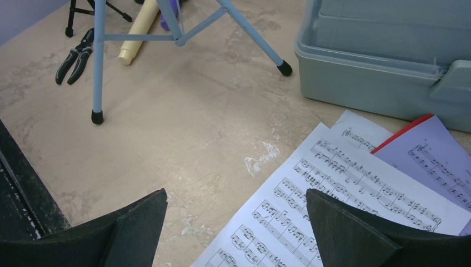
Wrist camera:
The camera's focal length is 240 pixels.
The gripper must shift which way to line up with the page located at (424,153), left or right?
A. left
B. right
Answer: B
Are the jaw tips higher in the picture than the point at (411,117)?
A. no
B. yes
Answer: A
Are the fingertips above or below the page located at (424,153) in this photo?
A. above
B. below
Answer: B
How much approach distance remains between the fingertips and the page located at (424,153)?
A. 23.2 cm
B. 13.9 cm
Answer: B
